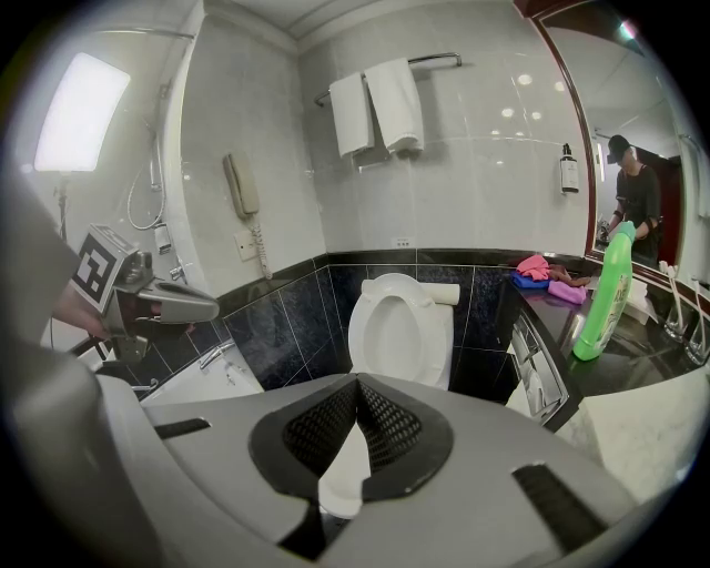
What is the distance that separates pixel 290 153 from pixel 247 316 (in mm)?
693

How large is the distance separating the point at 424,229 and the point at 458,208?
0.151 m

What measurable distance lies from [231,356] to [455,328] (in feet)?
3.506

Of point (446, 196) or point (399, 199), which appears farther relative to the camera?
point (399, 199)

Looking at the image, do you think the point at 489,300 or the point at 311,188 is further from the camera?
the point at 311,188

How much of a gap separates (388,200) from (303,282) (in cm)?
51.5

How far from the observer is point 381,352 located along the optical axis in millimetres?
639

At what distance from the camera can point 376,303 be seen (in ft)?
1.830

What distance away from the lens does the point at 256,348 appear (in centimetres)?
55.1

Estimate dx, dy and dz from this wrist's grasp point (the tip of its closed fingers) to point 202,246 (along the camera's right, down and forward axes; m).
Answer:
(-0.435, -0.166, 0.270)

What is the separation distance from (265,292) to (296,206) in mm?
390

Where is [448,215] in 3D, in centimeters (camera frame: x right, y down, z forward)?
(34.4, -26.2, 55.2)

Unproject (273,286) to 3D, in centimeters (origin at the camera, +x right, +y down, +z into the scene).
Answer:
(-31.9, 0.3, 60.9)

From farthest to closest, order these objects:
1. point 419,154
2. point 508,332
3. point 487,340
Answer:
point 487,340 > point 508,332 > point 419,154

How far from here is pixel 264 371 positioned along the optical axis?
0.579 meters

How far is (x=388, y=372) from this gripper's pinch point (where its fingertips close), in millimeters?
636

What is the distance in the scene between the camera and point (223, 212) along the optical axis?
0.417 m

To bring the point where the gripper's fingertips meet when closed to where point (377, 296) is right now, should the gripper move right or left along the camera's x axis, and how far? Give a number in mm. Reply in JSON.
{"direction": "right", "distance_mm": 79}

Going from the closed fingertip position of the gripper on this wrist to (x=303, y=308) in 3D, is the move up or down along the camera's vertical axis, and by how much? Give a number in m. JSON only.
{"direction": "down", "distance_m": 0.054}

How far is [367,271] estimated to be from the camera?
804 millimetres

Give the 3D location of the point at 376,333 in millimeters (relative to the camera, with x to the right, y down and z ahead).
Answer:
(76, 176, 610)

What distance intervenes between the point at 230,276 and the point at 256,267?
0.101 meters

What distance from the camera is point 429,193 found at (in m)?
0.550

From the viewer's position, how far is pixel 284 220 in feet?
2.058

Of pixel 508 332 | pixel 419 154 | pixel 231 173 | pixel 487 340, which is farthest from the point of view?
pixel 487 340

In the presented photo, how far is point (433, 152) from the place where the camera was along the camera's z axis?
1.580 ft

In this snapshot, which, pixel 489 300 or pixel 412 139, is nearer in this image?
pixel 412 139
